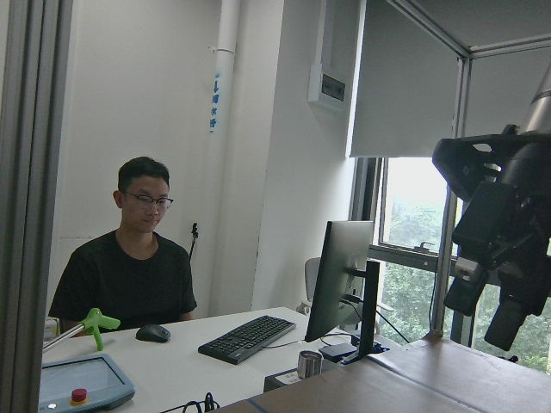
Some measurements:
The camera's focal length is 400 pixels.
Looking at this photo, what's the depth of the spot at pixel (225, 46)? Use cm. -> About 257.4 centimetres.
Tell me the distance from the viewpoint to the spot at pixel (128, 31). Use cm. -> About 244.1 centimetres.
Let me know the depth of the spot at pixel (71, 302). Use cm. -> About 130.7 centimetres.
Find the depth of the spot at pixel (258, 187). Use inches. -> About 97.2 inches.
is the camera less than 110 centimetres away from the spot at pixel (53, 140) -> Yes.
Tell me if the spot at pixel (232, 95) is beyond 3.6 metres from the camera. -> No.
